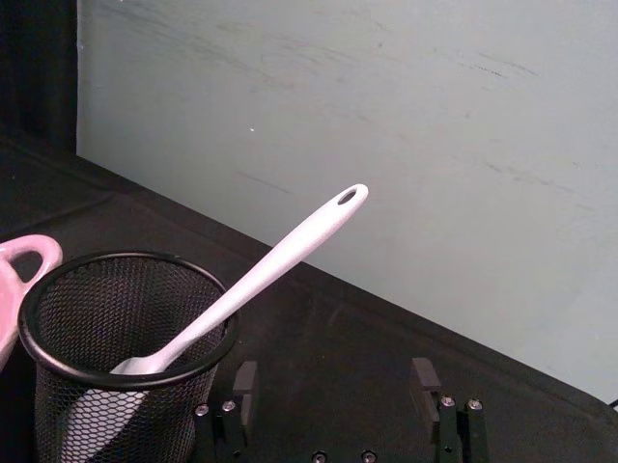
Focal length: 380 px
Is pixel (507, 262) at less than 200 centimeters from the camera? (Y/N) Y
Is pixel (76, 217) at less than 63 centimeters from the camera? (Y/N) Y
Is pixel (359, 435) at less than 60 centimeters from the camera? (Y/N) Y
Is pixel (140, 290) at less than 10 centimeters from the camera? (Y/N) N
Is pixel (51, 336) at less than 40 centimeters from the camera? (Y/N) Y
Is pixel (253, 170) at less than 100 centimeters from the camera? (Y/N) Y
